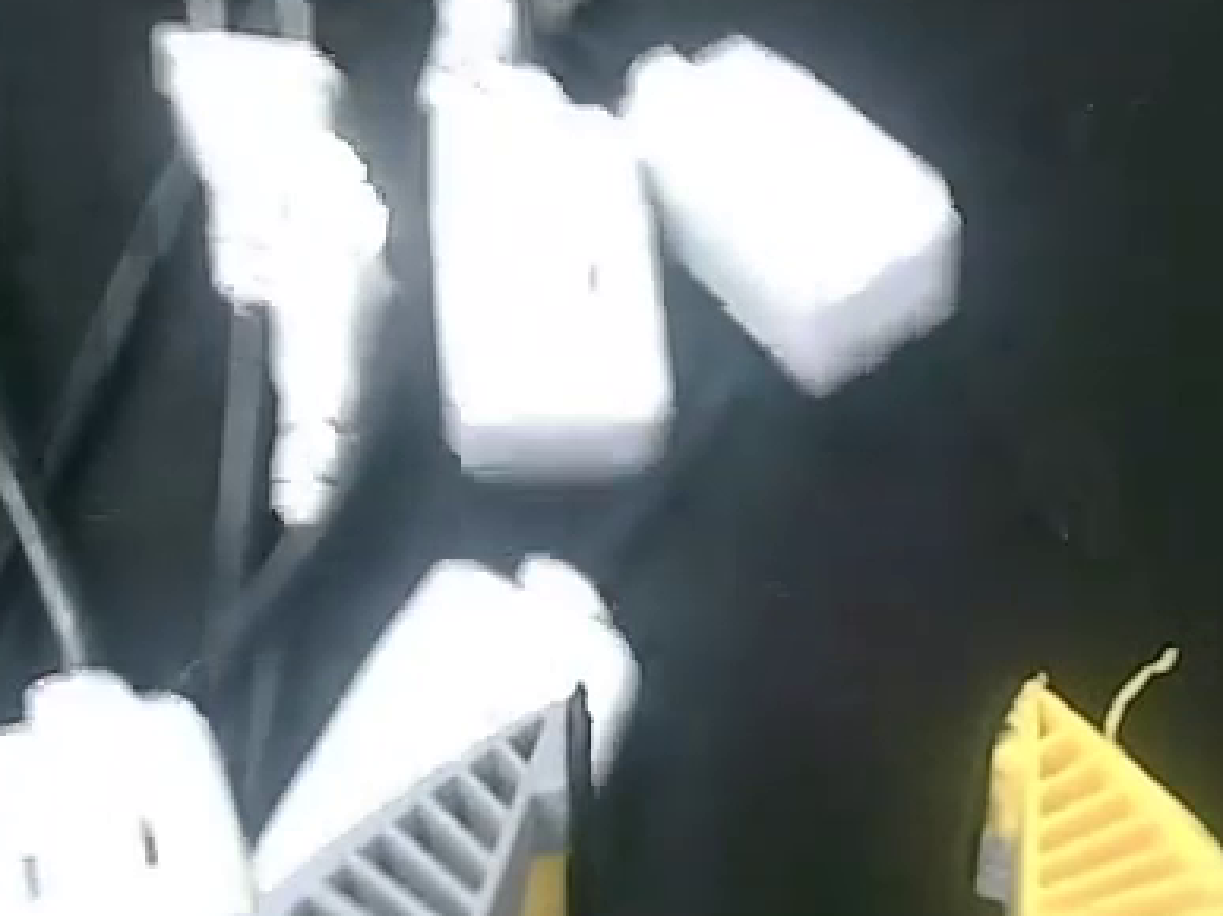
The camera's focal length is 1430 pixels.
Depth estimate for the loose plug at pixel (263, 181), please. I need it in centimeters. 21.3 centimeters.
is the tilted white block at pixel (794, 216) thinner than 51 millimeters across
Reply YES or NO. YES.
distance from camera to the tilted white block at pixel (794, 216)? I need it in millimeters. 213 millimeters.
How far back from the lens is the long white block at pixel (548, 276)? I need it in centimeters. 20.7 centimeters.
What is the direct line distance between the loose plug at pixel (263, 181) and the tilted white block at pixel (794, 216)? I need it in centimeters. 7.8 centimeters.
